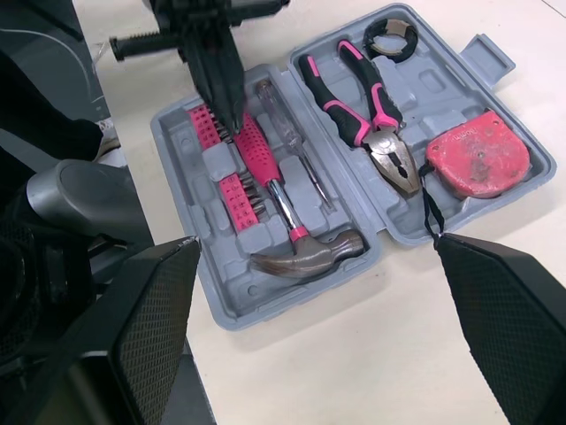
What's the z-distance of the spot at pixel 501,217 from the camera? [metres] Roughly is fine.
Around 0.24 metres.
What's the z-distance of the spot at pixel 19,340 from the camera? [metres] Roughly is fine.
Around 0.28 metres.
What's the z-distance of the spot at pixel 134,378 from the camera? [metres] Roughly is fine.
Around 0.06 metres.
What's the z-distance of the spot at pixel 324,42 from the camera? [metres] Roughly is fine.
Around 0.31 metres.
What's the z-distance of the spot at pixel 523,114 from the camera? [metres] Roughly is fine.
Around 0.27 metres.
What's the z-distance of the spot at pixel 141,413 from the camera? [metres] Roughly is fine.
Around 0.06 metres.
